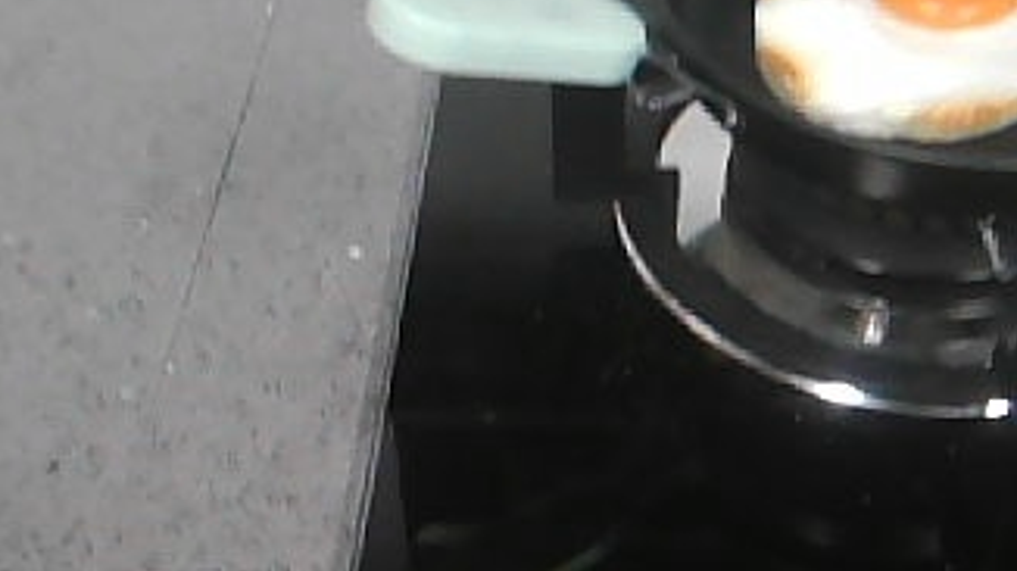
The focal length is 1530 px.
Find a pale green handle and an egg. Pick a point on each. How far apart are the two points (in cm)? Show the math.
Pale green handle: at (460, 23), depth ≈ 32.1 cm
Egg: at (903, 26), depth ≈ 39.9 cm
Gap across the image ≈ 10.7 cm
Depth gap = 39.9 - 32.1 = 7.8 cm
Straight-line distance = √(gap across the image² + depth gap²) = √(10.7² + 7.8²) = 13.2 cm
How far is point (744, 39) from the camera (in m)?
0.40
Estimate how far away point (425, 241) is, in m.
0.44
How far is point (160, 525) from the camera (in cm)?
37.1
